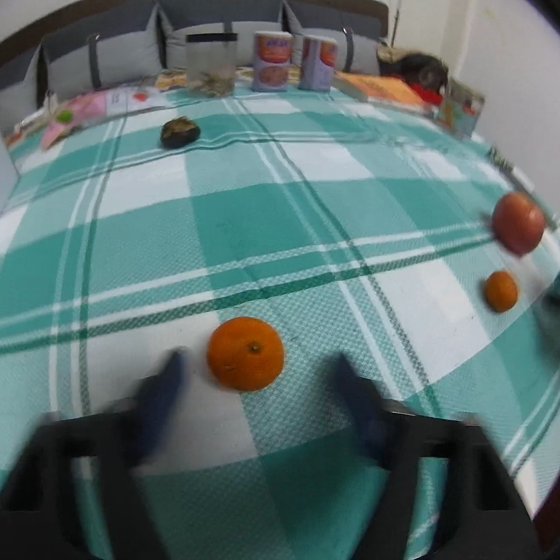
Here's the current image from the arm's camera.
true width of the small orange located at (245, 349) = 0.03 m
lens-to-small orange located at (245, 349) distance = 0.10 m
